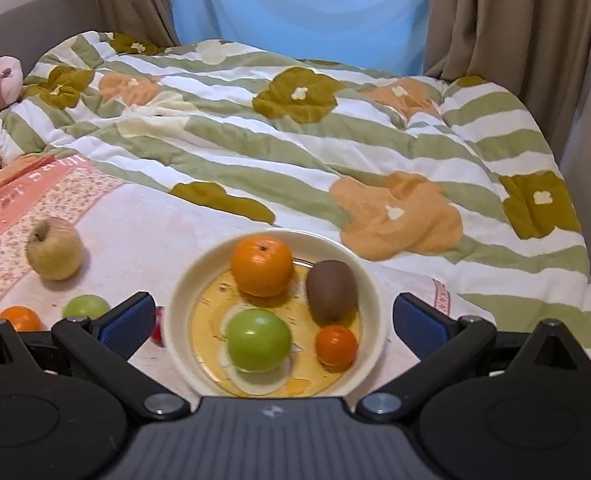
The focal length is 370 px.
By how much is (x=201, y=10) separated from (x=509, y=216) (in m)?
1.52

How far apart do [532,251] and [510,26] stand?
74.9cm

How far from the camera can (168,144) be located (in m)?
0.90

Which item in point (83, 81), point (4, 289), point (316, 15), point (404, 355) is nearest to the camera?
point (404, 355)

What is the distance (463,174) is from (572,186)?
2.227 ft

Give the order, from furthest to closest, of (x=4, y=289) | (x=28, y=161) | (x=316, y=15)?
1. (x=316, y=15)
2. (x=28, y=161)
3. (x=4, y=289)

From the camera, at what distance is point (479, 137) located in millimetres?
908

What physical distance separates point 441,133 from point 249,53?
70.3 centimetres

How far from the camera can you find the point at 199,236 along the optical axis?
430mm

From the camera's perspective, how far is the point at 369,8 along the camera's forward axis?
1221 mm

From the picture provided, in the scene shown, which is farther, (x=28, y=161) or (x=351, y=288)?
(x=28, y=161)

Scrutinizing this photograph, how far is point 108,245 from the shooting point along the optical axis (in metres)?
0.41

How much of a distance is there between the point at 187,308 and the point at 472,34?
3.660 feet

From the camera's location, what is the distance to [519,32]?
878 mm

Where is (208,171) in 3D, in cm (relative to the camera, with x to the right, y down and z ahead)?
(-19.8, -15.5, 82.3)

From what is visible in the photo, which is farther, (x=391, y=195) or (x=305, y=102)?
(x=305, y=102)

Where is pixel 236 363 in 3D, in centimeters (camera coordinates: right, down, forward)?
(-4.7, 10.2, 29.1)

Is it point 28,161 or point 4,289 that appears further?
point 28,161

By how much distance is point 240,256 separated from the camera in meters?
0.35

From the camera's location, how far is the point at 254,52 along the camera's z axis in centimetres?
112.8

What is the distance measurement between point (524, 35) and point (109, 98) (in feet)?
4.48

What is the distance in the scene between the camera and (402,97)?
102.4cm

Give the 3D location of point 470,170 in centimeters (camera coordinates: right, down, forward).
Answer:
(39.2, -14.8, 75.3)
